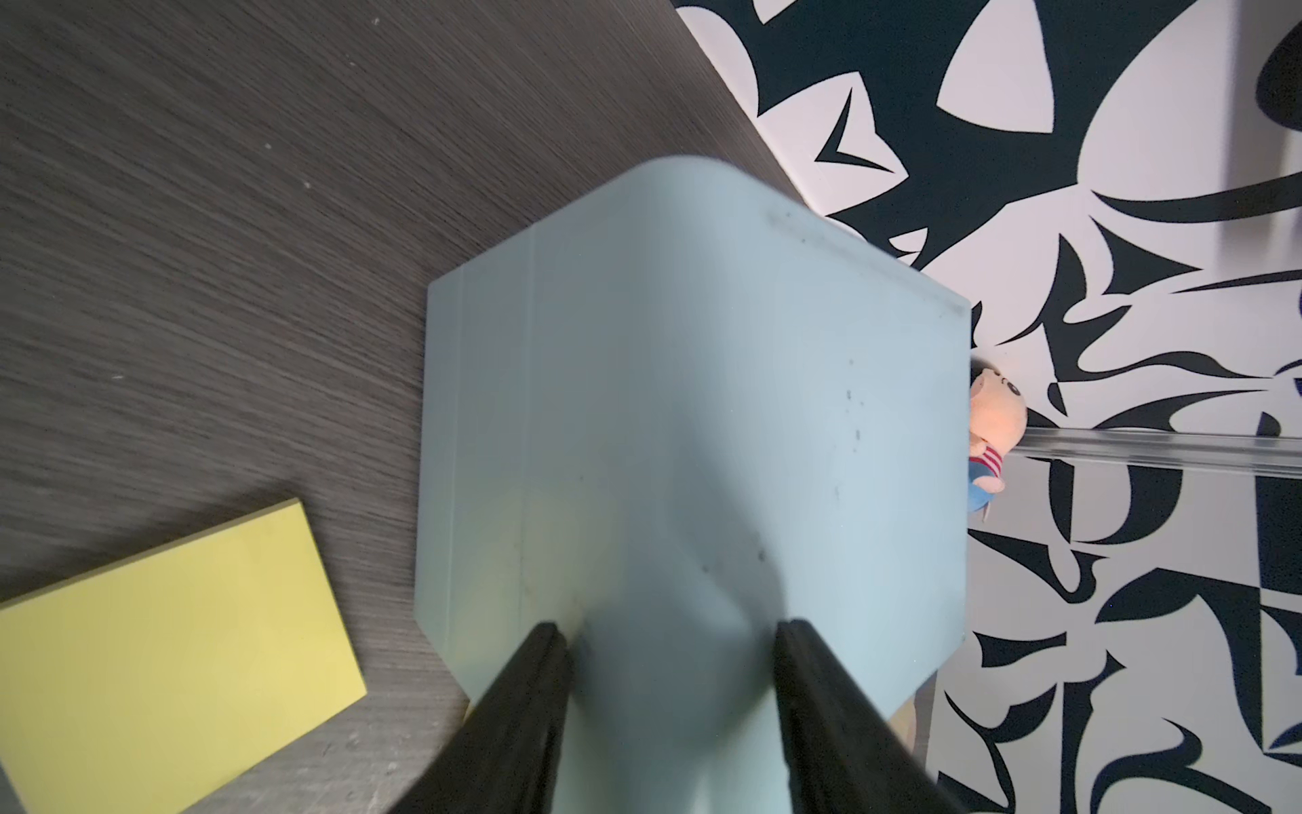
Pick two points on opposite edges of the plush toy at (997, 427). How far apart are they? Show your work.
Actual span ≈ 14.1 cm
Opposite edges: (996, 493), (999, 374)
Span in the image = √((999 - 996)² + (493 - 374)²) = 119 px
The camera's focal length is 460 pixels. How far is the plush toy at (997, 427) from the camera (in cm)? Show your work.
Distance from the camera = focal length × actual span / span in the image = 460 × 14.1 / 119 = 54.5 cm
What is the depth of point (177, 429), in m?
0.150
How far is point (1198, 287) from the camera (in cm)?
40.6
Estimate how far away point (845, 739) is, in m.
0.064
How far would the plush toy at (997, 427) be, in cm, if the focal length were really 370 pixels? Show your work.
Distance from the camera = focal length × actual span / span in the image = 370 × 14.1 / 119 = 43.8 cm
